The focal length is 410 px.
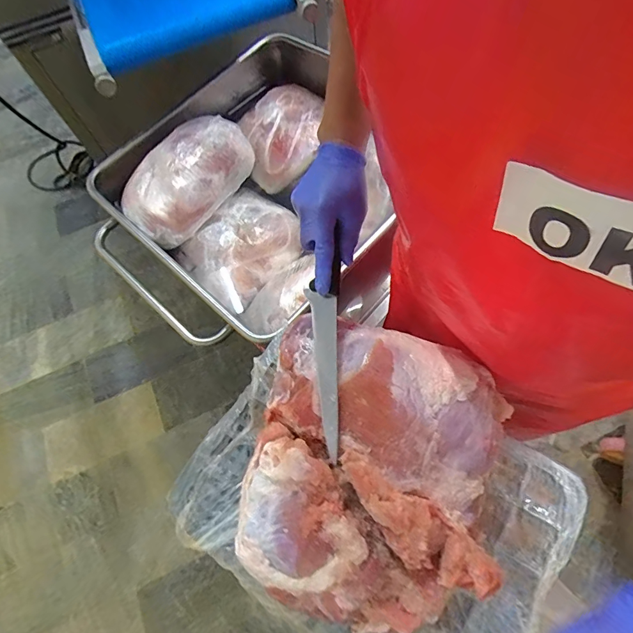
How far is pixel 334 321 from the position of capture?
1.594ft

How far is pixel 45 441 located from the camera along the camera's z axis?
55.24 inches

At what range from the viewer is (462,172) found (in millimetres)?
245

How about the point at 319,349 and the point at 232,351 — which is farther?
the point at 232,351

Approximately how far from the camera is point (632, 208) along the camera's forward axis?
192 millimetres

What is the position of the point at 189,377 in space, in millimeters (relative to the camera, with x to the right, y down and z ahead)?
(-448, 216, 1432)

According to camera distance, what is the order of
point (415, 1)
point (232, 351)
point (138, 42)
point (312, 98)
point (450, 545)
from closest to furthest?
point (415, 1) < point (450, 545) < point (138, 42) < point (312, 98) < point (232, 351)

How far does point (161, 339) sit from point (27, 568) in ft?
2.565

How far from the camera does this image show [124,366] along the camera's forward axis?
148.5cm

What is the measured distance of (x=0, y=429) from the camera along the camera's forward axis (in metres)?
1.389

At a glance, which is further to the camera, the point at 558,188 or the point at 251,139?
the point at 251,139

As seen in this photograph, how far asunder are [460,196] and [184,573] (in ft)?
4.416

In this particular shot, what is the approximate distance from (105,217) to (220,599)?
5.313ft

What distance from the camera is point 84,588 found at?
3.875 ft

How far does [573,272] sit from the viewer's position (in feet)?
0.772

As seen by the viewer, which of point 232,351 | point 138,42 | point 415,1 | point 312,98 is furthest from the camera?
point 232,351

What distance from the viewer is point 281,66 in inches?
45.75

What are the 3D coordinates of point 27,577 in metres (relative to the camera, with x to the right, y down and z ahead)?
(-0.851, 0.768, 1.192)

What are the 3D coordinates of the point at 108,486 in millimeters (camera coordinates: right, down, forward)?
(-680, 557, 1325)

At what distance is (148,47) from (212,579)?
145.9cm

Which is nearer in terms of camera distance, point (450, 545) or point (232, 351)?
point (450, 545)

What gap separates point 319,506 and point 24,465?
4.625ft

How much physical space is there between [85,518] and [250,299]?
2.973 ft
